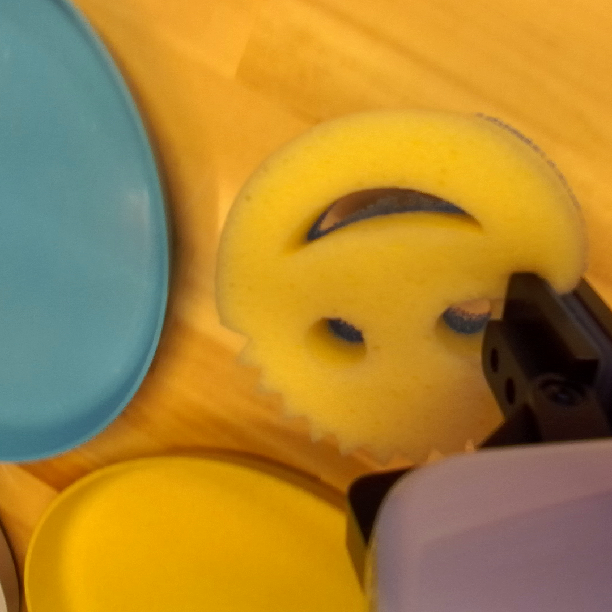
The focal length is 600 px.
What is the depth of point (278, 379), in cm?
18.0
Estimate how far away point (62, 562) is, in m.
0.35
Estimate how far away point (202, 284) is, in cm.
27.2
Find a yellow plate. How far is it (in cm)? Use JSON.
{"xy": [180, 534], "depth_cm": 32.6}
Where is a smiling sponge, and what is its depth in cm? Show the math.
Pixel: (407, 204)
Edge pixels: (307, 418), (476, 116)
Span in pixels = sqrt((476 - 307)^2 + (418 - 116)^2) = 346 px
Real span ≈ 9.8 cm
Distance = focal length * real span / span in pixels = 600 * 9.8 / 346 = 17.0 cm
